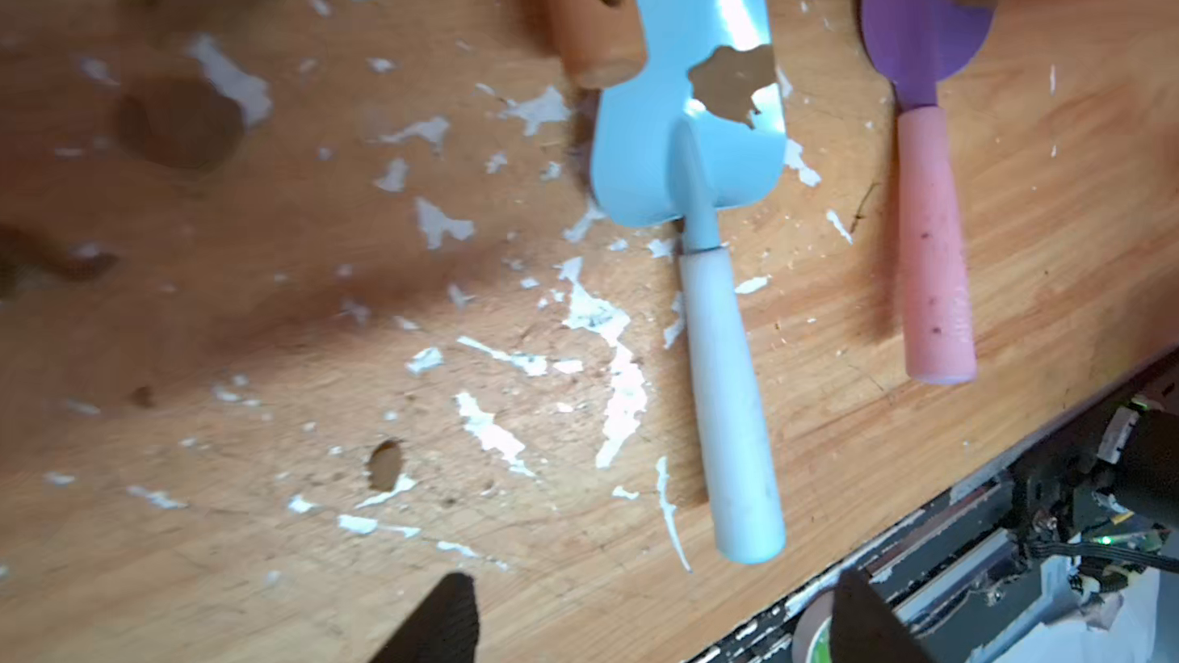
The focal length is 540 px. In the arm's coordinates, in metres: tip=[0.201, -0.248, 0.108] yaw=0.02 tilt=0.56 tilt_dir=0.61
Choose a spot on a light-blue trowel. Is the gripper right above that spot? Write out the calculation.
Light-blue trowel: at (689, 76)
Spot straight below the gripper: (515, 416)
Offset right in the image ≈ 0.058 m
Offset up in the image ≈ 0.101 m
Image right, in the arm's axes = (cos(yaw), sin(yaw)) = (cos(0.02), sin(0.02)) = (1.000, 0.020)
Image up, in the arm's axes = (-sin(yaw), cos(yaw)) = (-0.020, 1.000)
Move = offset right × image right + offset up × image up = 0.058 × (1.000, 0.020) + 0.101 × (-0.020, 1.000) = (0.056, 0.102) m
Target = tip + move = (0.201, -0.248) + (0.056, 0.102) = (0.257, -0.146) m
Distance to move = √(0.056² + 0.102²) = 0.116 m
Lined up (within 0.02 m)? 0.116 ≥ 0.02, so no
